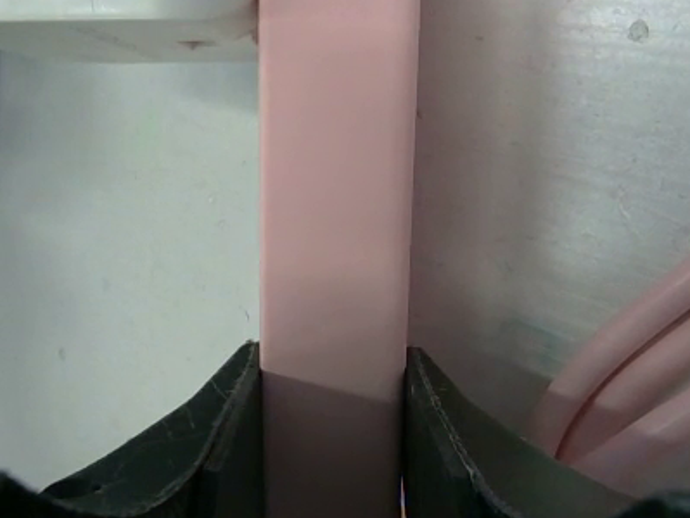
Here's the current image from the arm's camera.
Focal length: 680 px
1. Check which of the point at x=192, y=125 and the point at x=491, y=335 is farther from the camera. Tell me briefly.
the point at x=192, y=125
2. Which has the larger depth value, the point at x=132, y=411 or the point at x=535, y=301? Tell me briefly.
The point at x=132, y=411.
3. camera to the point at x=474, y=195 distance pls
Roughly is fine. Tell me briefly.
Around 6 inches.
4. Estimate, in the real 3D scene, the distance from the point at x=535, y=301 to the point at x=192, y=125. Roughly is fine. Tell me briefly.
About 5 inches.
